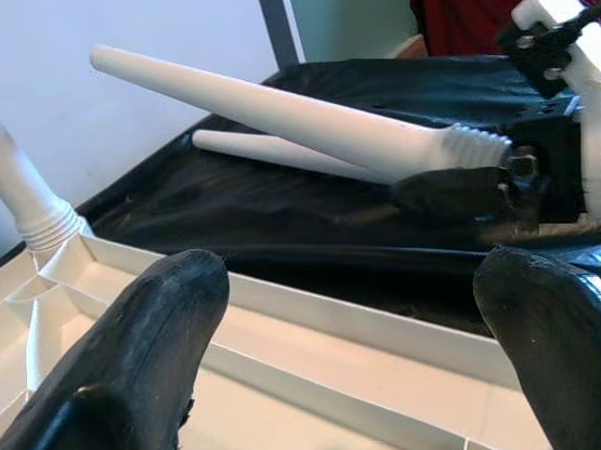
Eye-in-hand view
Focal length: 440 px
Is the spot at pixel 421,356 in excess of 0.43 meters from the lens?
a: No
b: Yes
a
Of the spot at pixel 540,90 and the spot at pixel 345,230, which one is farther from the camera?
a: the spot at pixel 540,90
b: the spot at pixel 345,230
b
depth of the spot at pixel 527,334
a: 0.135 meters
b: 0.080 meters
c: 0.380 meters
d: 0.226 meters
b
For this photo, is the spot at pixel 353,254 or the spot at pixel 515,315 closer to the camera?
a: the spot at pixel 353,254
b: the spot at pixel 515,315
b
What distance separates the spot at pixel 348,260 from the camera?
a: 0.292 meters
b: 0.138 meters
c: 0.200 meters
a
